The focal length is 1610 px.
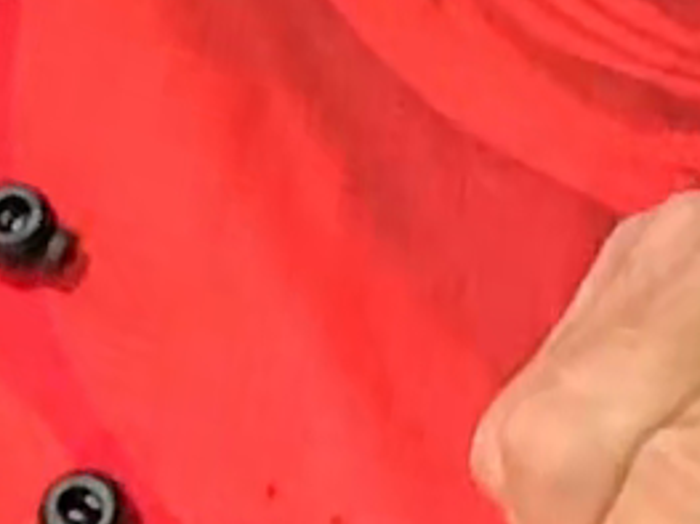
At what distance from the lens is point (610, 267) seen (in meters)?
0.24

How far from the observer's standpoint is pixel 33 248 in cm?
29.7

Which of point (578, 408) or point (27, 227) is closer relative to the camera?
point (578, 408)

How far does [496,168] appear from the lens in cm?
31.6

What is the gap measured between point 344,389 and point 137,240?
4.9 centimetres

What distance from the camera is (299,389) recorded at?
29.6 centimetres

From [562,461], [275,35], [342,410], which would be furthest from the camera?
[275,35]

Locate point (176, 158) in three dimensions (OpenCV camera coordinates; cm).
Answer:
(-3.4, -2.0, 31.3)

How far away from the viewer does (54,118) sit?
315 millimetres

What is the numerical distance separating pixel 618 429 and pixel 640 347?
0.44 inches

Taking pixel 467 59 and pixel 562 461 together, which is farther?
pixel 467 59

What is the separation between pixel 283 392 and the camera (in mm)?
296

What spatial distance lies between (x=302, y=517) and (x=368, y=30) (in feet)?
0.33

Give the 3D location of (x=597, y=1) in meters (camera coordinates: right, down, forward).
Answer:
(0.051, -0.054, 0.330)

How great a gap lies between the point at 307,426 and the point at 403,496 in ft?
0.07

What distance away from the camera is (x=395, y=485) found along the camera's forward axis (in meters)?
0.29

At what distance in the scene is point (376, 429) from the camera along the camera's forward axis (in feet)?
0.96

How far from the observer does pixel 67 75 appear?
31.8 centimetres

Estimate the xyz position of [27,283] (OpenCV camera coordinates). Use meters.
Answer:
(-0.060, 0.004, 0.302)

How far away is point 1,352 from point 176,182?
0.152ft

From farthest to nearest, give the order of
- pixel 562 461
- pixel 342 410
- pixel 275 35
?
1. pixel 275 35
2. pixel 342 410
3. pixel 562 461
